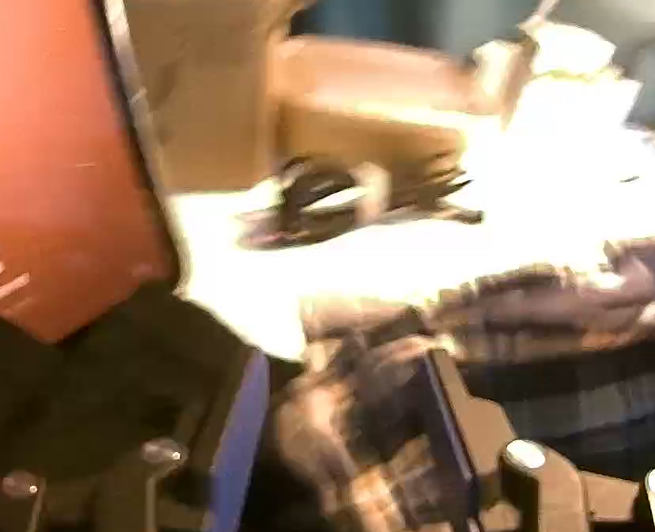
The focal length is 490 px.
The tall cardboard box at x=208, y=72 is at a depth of 24.5 centimeters.
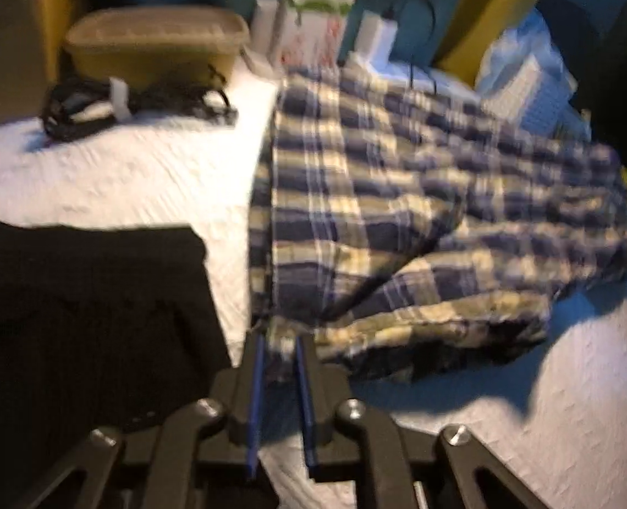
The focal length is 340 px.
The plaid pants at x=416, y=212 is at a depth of 18.7 centimeters.
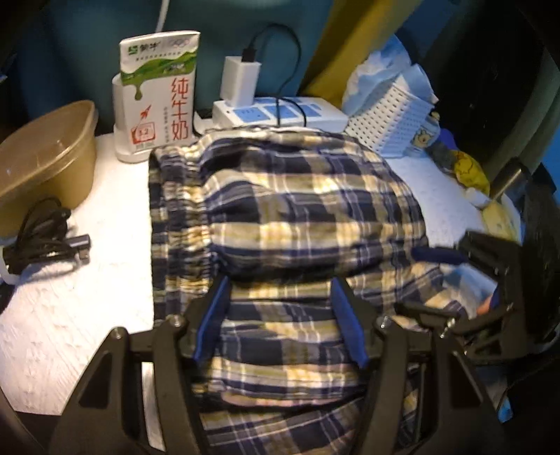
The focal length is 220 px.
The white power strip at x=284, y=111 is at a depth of 23.6 centimeters.
